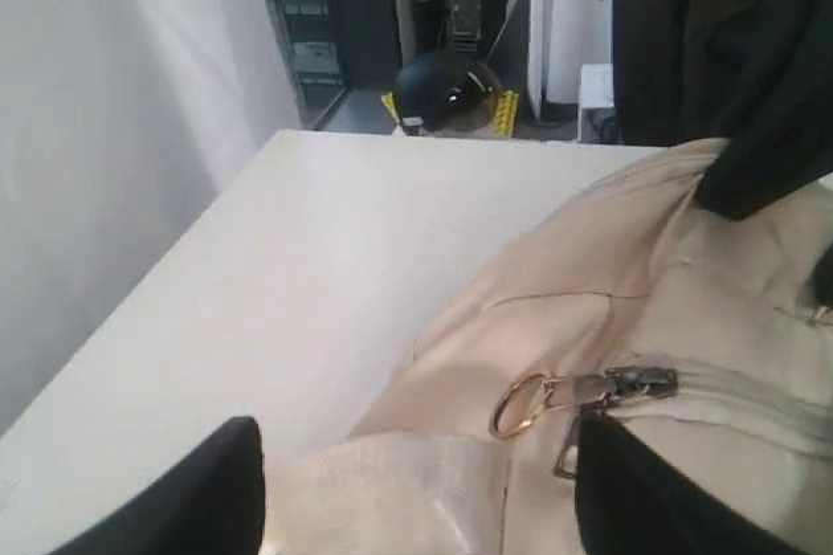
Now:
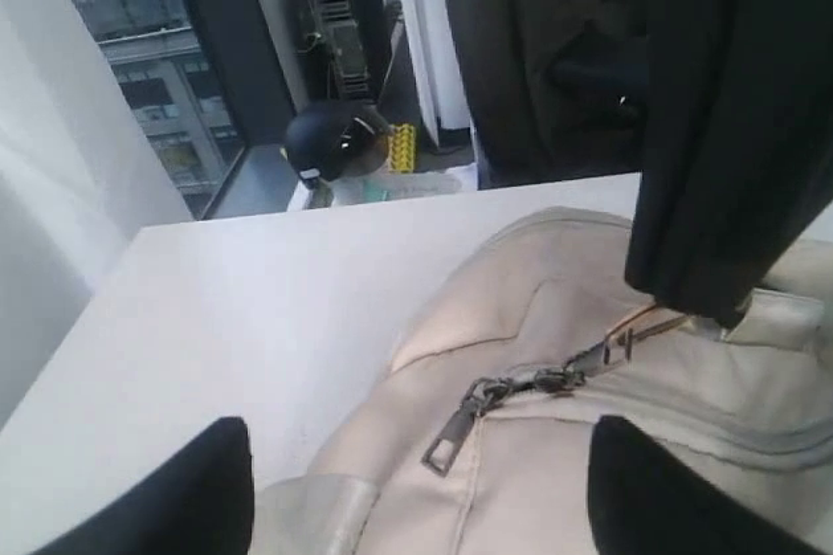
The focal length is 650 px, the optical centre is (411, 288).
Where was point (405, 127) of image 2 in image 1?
[509, 94]
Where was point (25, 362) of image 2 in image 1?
[155, 239]
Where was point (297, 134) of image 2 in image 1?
[407, 80]
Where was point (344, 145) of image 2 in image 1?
[453, 98]
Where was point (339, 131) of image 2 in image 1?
[451, 83]
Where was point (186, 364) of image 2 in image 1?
[315, 264]
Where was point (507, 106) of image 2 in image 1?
[654, 71]
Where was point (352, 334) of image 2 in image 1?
[486, 262]
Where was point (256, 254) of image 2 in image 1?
[387, 174]
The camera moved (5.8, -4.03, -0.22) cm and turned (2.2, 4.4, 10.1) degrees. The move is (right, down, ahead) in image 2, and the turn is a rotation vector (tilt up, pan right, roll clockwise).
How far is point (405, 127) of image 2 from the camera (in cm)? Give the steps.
Same point in image 1: (509, 94)
Lens distortion: small
With the camera's turn undone = (509, 94) rotated by (-2.2, -4.4, -10.1) degrees = (425, 112)
Shift in x = 425 - 405 = 20 px
Pixels from centre = 425 - 411 = 14 px
Depth = (focal length * move right - pixels from centre * move ahead) / shift = (650 * 5.8 - 14 * (-0.22)) / 20 = (3770 - (-3.08)) / 20 = 3773.08 / 20 = 188.7 cm
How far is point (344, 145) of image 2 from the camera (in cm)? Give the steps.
Same point in image 1: (453, 98)
Lens distortion: small
With the camera's turn undone = (453, 98) rotated by (-2.2, -4.4, -10.1) degrees = (372, 125)
Shift in x = 372 - 344 = 28 px
Pixels from centre = 372 - 411 = -39 px
Depth = (focal length * move right - pixels from centre * move ahead) / shift = (650 * 5.8 - (-39) * (-0.22)) / 28 = (3770 - 8.58) / 28 = 3761.42 / 28 = 134.3 cm
